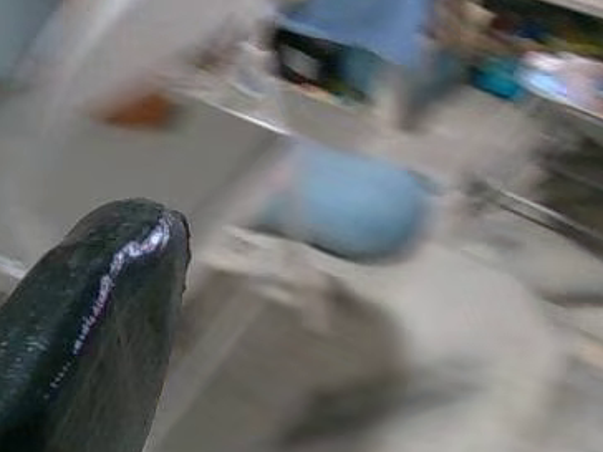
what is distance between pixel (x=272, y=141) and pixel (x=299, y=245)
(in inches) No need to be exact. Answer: 8 in
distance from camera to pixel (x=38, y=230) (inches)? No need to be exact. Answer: 24 in
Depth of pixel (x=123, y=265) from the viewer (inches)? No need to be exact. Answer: 3 in
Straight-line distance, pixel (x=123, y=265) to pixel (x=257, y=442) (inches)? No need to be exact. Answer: 39 in
